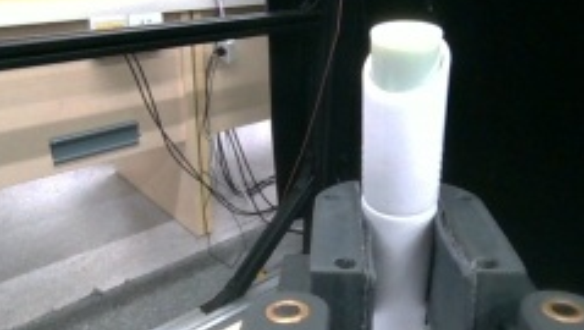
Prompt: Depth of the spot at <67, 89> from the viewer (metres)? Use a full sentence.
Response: Along the camera's viewing axis, the spot at <67, 89> is 1.26 meters out.

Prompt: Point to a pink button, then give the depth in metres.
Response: I can't find the pink button in this picture.

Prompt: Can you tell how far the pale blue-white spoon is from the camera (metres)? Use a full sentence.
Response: I don't see any pale blue-white spoon in this image.

